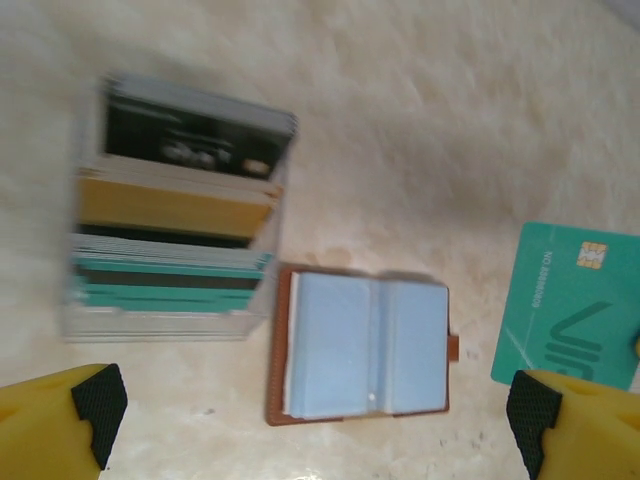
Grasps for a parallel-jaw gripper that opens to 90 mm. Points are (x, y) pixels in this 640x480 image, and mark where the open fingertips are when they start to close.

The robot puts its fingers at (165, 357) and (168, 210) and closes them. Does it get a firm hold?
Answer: Yes

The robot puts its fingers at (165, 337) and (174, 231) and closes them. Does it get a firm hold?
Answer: Yes

